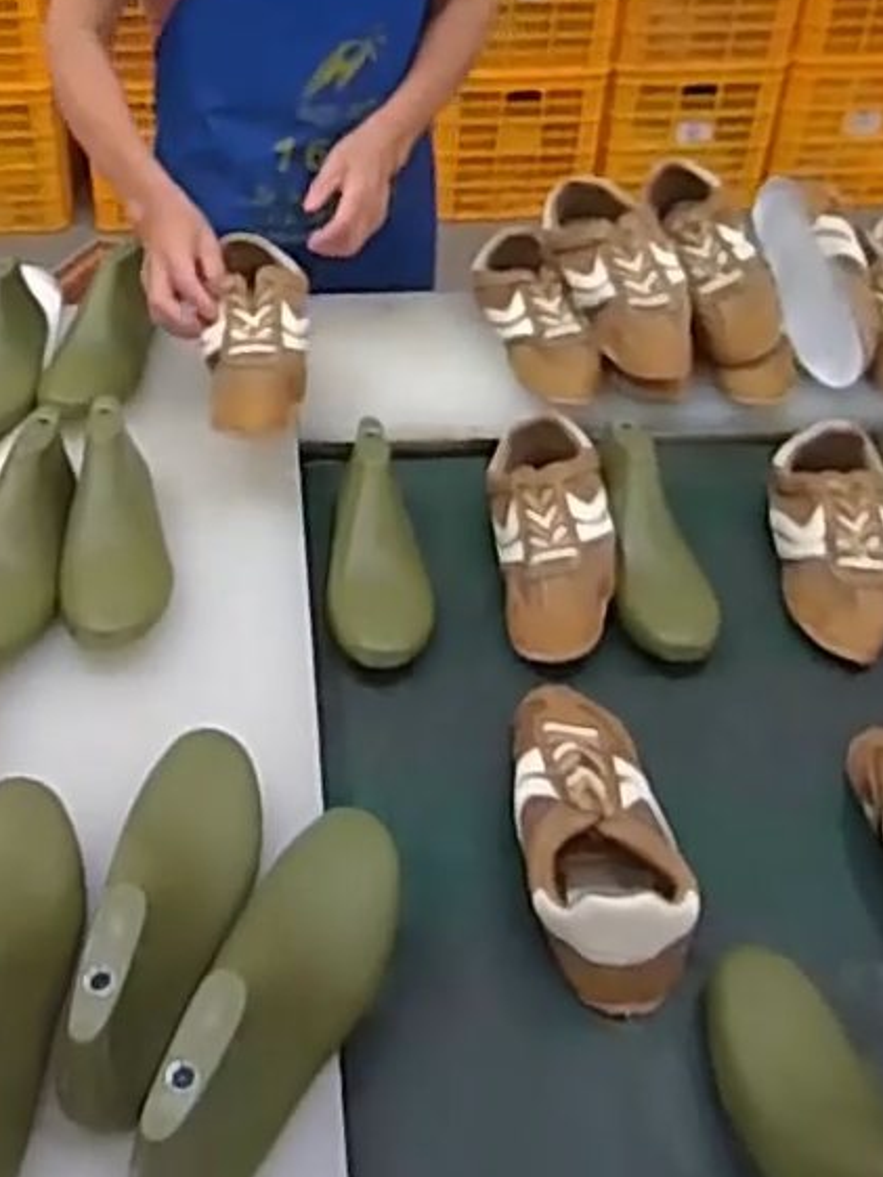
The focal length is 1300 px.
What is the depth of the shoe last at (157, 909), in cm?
76.4
